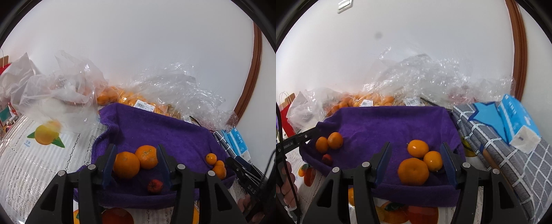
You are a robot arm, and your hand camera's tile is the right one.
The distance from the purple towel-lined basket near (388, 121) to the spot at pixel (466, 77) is two hundred ninety-five millimetres.
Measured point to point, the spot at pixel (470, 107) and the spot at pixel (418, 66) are two hundred twenty-six millimetres apart.
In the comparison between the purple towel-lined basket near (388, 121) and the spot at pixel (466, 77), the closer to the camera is the purple towel-lined basket near (388, 121).
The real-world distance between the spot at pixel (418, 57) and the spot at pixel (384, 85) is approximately one hundred fifty-eight millimetres.
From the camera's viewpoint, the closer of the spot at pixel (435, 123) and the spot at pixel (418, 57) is the spot at pixel (435, 123).
